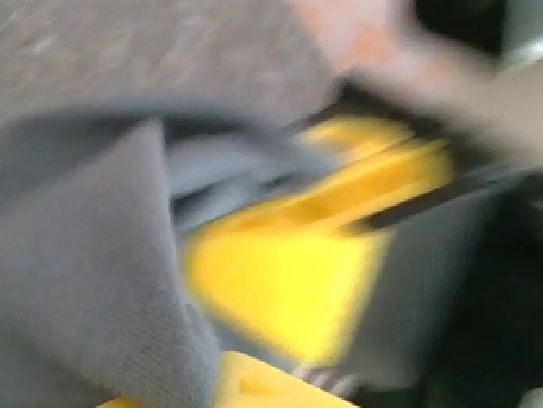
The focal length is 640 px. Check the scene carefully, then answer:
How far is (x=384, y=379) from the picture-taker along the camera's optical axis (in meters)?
0.167

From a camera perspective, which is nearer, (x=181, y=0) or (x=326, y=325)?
(x=326, y=325)

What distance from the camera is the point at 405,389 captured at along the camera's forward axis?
18.6 cm

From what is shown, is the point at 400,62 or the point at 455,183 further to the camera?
the point at 400,62

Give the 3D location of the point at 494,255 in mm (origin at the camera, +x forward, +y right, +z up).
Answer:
(171, 56, -13)

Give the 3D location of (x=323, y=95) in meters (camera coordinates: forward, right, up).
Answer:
(0.730, 0.058, 0.123)

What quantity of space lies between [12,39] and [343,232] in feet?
1.350

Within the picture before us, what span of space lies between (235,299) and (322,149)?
0.044 m

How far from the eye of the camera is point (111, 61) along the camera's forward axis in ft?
1.725

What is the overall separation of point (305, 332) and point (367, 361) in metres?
0.025

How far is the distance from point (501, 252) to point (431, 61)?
0.623 meters

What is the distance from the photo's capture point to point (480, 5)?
6.36 inches

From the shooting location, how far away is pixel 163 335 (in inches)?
3.19

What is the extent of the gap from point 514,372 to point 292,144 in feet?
0.260

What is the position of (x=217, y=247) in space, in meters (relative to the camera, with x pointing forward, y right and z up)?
(0.137, -0.012, -0.009)

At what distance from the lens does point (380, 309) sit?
0.488 feet

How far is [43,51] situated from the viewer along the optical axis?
47.9cm

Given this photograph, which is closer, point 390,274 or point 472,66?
point 390,274

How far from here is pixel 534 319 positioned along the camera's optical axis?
16.5 centimetres

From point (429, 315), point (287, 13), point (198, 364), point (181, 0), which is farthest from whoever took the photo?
point (287, 13)

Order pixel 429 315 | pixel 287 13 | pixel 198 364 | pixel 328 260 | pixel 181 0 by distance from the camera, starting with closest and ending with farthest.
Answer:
pixel 198 364
pixel 328 260
pixel 429 315
pixel 181 0
pixel 287 13

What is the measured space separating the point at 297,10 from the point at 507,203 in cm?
69.2

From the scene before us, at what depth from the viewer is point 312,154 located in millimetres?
153
